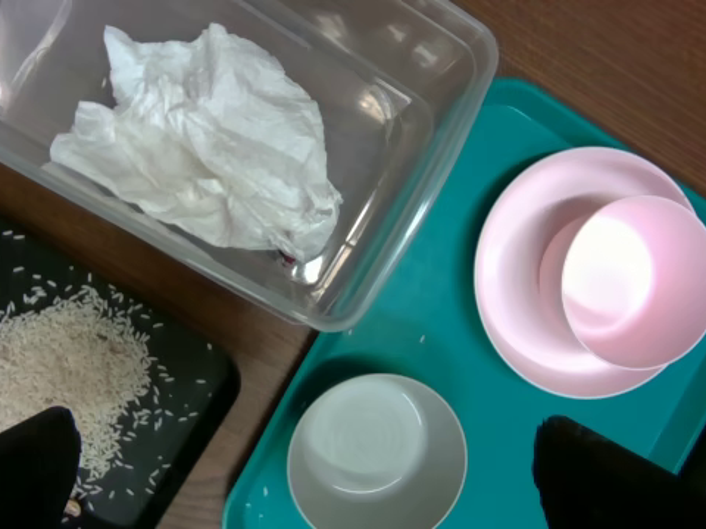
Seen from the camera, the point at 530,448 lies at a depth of 388 millimeters.
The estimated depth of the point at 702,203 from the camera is 399 millimeters.
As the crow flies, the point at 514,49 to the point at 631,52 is 99 millimeters.
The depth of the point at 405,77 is 344 millimeters.
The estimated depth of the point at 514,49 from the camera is 379 millimeters.
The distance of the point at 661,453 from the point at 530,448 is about 112 millimeters.
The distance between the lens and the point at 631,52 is 398 millimeters.
